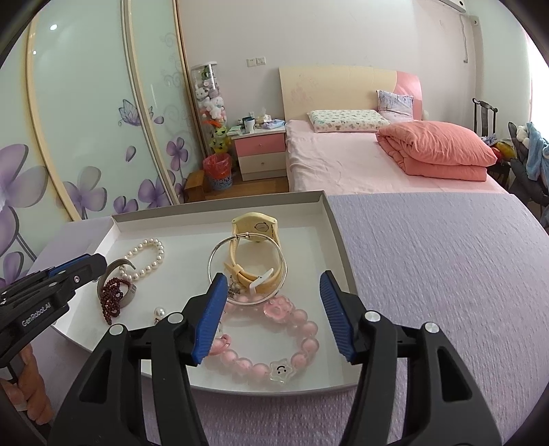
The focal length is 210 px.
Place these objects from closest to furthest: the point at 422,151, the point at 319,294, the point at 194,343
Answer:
the point at 194,343, the point at 319,294, the point at 422,151

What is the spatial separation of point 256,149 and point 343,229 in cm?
168.0

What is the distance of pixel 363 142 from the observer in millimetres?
1295

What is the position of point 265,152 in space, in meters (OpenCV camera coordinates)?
(-0.079, -0.616, 1.786)

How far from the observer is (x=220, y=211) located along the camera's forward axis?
26.4 cm

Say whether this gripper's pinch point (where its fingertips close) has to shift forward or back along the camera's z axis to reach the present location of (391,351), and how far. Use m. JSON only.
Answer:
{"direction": "back", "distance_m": 0.076}

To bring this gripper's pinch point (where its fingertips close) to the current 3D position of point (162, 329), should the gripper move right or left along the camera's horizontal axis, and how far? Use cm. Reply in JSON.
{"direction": "left", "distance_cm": 4.3}

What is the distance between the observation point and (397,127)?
992mm

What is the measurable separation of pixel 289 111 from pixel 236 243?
192.2 centimetres

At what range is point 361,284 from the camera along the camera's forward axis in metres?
0.178

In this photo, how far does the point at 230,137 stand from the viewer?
182.5cm

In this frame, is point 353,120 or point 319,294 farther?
point 353,120

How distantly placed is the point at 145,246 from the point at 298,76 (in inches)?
77.33

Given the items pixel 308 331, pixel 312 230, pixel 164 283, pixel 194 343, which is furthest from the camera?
pixel 312 230

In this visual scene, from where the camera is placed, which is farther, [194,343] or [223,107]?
[223,107]

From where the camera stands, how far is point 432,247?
0.637 feet

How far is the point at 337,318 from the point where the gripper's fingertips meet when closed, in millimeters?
53

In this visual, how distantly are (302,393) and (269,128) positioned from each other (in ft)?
6.147

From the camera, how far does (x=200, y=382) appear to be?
120mm

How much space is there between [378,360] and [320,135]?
1599 millimetres

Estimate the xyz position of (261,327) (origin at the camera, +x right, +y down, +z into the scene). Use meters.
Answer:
(-0.010, 0.084, 0.156)

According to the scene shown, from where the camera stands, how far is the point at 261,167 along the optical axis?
187.7 cm

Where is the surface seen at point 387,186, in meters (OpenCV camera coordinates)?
(0.518, -0.167, 0.863)

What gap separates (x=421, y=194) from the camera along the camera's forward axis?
0.911 ft

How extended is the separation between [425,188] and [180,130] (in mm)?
1847

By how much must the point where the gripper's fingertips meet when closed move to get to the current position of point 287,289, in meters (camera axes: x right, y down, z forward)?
(0.011, 0.023, 0.055)
